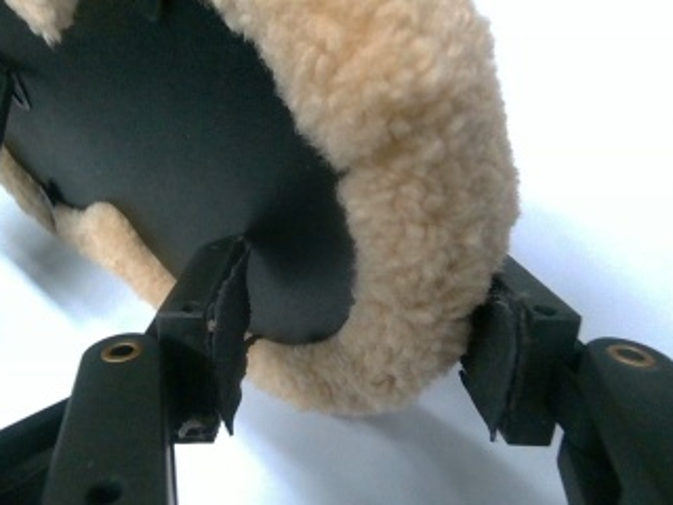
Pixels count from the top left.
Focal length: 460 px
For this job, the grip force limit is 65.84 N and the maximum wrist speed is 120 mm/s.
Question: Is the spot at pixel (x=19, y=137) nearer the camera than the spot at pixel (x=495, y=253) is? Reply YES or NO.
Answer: NO.

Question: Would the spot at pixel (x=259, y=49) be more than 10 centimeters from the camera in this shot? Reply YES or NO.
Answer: NO.

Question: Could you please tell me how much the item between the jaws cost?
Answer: Sorry, I can't tell its price.

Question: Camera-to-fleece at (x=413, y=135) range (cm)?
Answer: 6.4

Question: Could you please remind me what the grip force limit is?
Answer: It is 65.84 N.

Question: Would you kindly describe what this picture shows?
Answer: Two black gripper jaws are positioned around a smooth black item with fluffy tan fleece along its edge, against a white surface.

